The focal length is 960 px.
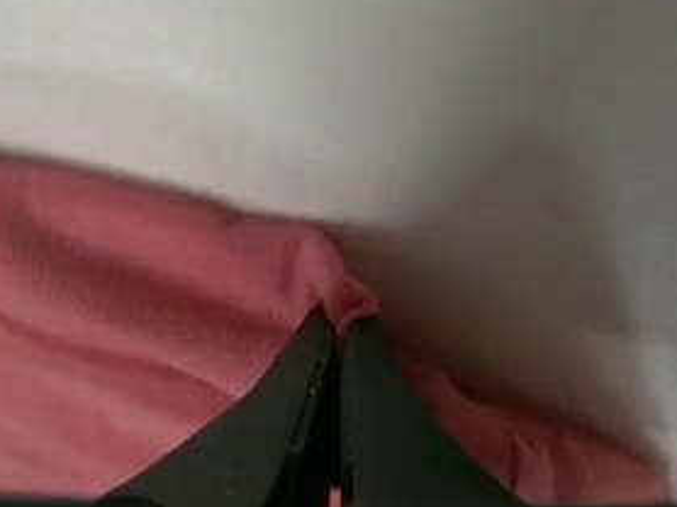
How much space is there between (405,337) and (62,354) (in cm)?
6.1

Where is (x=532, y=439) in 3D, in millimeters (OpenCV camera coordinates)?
(32, 30, 156)

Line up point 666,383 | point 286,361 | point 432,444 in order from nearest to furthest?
point 432,444, point 286,361, point 666,383

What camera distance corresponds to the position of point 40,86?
13.6 cm

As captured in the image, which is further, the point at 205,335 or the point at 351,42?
the point at 205,335

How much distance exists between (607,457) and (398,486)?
0.291 ft

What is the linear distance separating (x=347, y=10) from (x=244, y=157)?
0.113 ft

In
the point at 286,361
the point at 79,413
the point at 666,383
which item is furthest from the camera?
the point at 79,413

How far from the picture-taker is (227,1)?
0.111m

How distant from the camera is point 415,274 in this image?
14.4cm

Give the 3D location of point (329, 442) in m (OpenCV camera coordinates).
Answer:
(-0.001, 0.018, 0.093)

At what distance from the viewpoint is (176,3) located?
0.114 meters

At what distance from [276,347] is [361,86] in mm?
53

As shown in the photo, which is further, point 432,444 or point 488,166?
point 488,166

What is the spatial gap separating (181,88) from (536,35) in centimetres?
5.0

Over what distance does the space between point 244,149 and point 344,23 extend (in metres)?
0.031

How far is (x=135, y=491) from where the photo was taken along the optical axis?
0.080 meters

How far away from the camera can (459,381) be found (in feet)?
0.547

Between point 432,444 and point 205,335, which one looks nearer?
point 432,444

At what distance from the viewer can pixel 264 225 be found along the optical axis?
0.144 m

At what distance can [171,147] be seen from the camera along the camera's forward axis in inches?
5.43

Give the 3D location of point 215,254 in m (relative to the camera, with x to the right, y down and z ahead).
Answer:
(-0.019, 0.000, 0.147)

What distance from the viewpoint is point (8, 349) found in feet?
0.584
